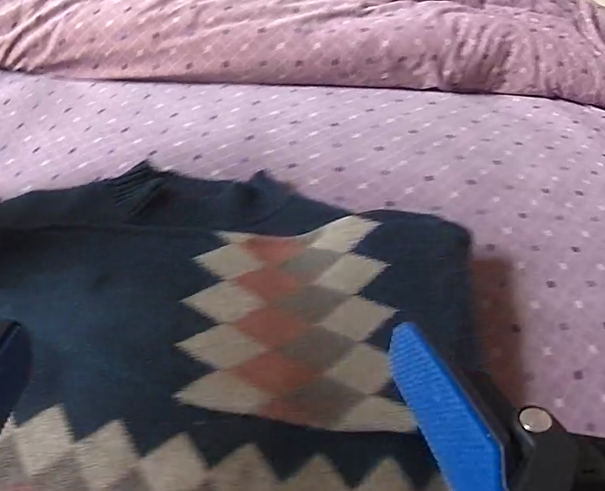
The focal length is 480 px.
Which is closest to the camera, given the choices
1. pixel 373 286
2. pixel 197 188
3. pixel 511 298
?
pixel 373 286

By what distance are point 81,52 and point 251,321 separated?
0.54m

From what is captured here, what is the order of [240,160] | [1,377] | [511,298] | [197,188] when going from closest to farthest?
[1,377] → [511,298] → [197,188] → [240,160]

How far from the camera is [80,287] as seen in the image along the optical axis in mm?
351

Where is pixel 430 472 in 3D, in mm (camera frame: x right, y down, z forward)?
(87, 145, 272)

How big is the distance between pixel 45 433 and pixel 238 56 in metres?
0.56

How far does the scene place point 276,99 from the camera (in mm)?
638

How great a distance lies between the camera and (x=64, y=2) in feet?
2.02

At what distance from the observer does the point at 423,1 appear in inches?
29.74

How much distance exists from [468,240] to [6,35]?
2.413ft

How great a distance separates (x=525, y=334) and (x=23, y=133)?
62.2cm

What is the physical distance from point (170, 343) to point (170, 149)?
27.5 centimetres

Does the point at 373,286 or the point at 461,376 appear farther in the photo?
the point at 373,286

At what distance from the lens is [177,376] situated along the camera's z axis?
0.31 meters

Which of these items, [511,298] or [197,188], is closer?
[511,298]

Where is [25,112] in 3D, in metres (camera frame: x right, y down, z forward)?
(-0.388, -0.183, 0.568)

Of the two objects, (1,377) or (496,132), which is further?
(496,132)

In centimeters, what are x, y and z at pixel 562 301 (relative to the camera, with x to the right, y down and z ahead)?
(24.9, 5.9, 40.1)

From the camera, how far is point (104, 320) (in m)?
0.33

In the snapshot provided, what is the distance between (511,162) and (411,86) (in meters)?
0.22

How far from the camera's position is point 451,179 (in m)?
0.53

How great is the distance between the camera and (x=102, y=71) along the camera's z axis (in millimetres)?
649

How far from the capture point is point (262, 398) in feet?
0.98
